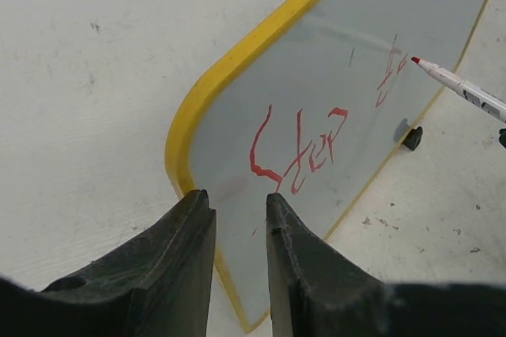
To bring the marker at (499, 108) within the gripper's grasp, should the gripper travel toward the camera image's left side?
No
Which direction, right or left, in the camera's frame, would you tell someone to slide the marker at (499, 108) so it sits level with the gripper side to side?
Left
